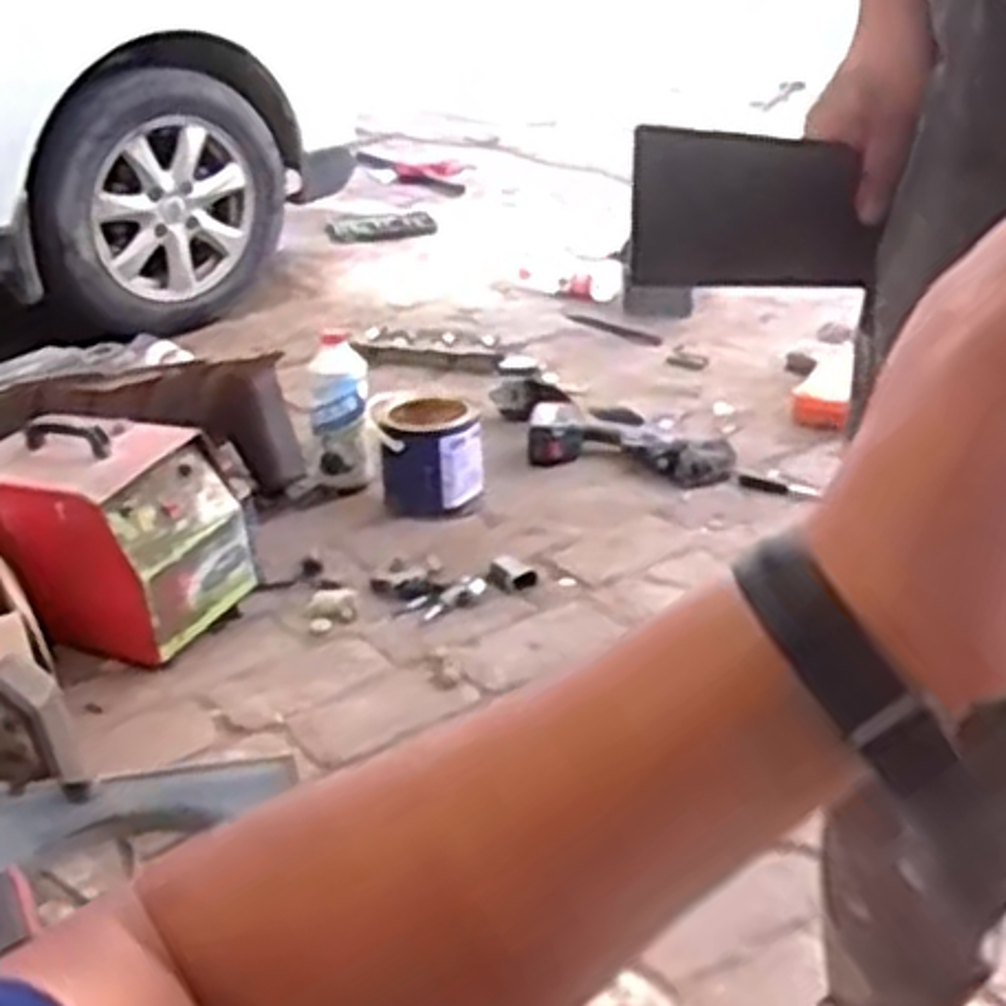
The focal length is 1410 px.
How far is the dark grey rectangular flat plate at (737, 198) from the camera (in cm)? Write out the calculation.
Endpoints: (631, 223), (878, 234)
Real size ≈ 14.6 cm
Apparent size = √((878 − 631)² + (234 − 223)²) = 247 px
Distance from the camera = focal length × real size ÷ apparent size = 1410 × 14.6 ÷ 247 = 83.3 cm
